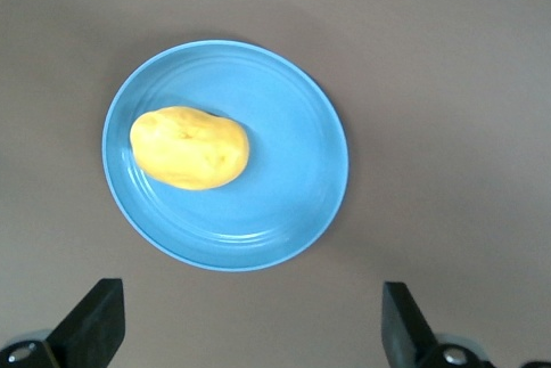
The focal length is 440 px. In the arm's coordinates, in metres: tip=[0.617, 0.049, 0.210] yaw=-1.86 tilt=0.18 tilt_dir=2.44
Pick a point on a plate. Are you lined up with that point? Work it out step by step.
Plate: pixel (288, 168)
Going straight down, the gripper lands at: (288, 134)
Offset right in the image ≈ -0.001 m
Offset up in the image ≈ -0.029 m
Image right, in the arm's axes = (cos(yaw), sin(yaw)) = (cos(-1.86), sin(-1.86)) = (-0.285, -0.958)
Image up, in the arm's axes = (-sin(yaw), cos(yaw)) = (0.958, -0.285)
Move = offset right × image right + offset up × image up = -0.001 × (-0.285, -0.958) + (-0.029) × (0.958, -0.285) = (-0.027, 0.009) m
Goal = tip + move = (0.617, 0.049) + (-0.027, 0.009) = (0.590, 0.058) m
Length of the move = √((-0.027)² + 0.009²) = 0.028 m
Lined up (within 0.02 m)? 0.028 ≥ 0.02, so no
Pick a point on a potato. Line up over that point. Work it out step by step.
Potato: pixel (190, 148)
Going straight down, the gripper lands at: (288, 134)
Offset right in the image ≈ -0.068 m
Offset up in the image ≈ 0.002 m
Image right, in the arm's axes = (cos(yaw), sin(yaw)) = (cos(-1.86), sin(-1.86)) = (-0.285, -0.958)
Image up, in the arm's axes = (-sin(yaw), cos(yaw)) = (0.958, -0.285)
Move = offset right × image right + offset up × image up = -0.068 × (-0.285, -0.958) + 0.002 × (0.958, -0.285) = (0.021, 0.065) m
Goal = tip + move = (0.617, 0.049) + (0.021, 0.065) = (0.638, 0.114) m
Length of the move = √(0.021² + 0.065²) = 0.068 m
Already lined up (within 0.02 m)? 0.068 ≥ 0.02, so no
